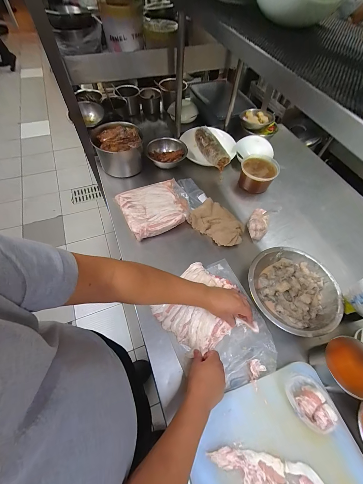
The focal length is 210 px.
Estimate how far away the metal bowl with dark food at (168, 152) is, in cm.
88.8
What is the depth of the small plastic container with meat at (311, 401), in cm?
44.9
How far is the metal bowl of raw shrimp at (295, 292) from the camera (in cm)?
60.9
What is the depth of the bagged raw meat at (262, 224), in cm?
70.5
